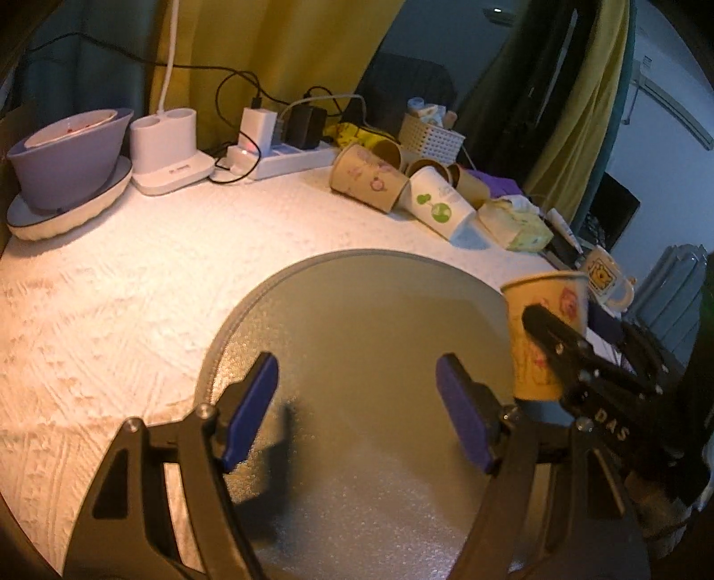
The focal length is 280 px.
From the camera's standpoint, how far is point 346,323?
0.182 m

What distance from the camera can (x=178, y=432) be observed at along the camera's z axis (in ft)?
0.199

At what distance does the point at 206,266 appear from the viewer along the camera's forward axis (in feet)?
0.596

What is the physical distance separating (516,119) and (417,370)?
44.33 inches

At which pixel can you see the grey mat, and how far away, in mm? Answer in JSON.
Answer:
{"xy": [357, 321], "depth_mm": 186}

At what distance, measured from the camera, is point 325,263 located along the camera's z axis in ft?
0.723

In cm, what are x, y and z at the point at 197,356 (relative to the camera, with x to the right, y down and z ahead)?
(-8.8, 3.7, 13.1)

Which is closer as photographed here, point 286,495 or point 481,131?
point 286,495

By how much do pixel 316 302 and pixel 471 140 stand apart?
111.6cm

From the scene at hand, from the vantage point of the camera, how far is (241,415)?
0.249 feet

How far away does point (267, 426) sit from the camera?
11.8 cm

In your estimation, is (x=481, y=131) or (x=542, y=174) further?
(x=481, y=131)

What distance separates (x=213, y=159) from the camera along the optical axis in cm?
27.9

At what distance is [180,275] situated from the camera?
0.549ft

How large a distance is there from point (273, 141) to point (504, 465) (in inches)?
16.08

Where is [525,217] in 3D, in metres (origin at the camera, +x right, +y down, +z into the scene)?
(0.275, -0.115, 0.369)

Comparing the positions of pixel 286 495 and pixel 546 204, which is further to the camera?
pixel 546 204

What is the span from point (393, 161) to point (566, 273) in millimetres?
320
